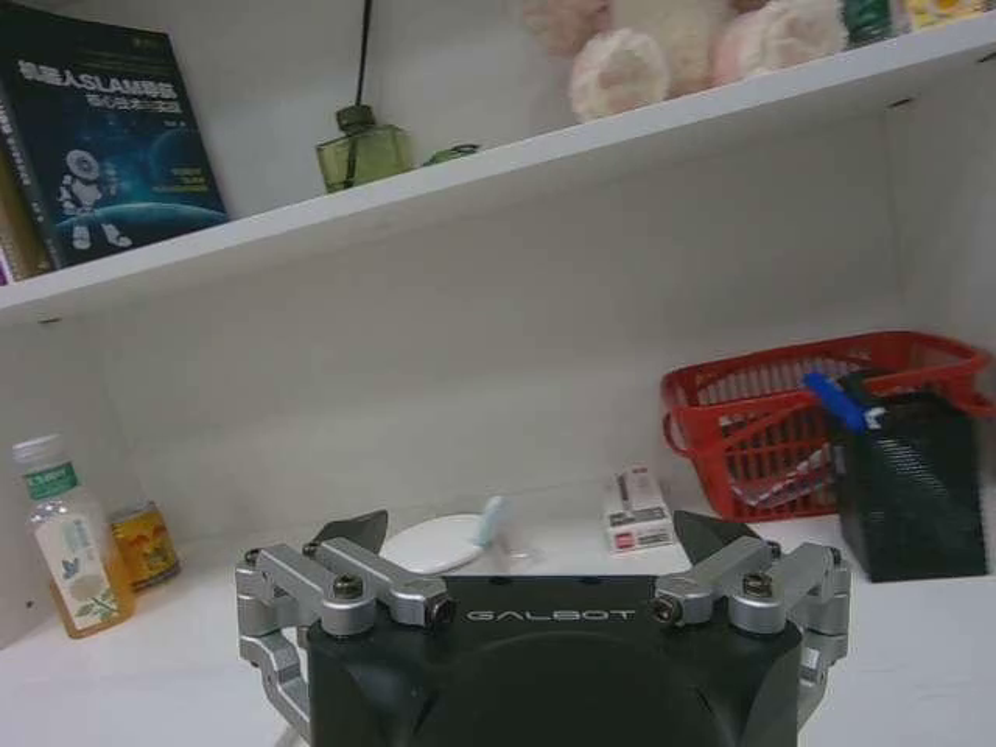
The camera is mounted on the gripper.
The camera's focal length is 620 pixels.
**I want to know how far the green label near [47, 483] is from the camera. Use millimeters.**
584 millimeters

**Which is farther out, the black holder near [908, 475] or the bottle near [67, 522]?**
the bottle

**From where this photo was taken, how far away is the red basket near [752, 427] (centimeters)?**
48.4 centimeters

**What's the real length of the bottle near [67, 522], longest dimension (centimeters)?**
19.5 centimeters

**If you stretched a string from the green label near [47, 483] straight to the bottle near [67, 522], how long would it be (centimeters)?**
4.2 centimeters

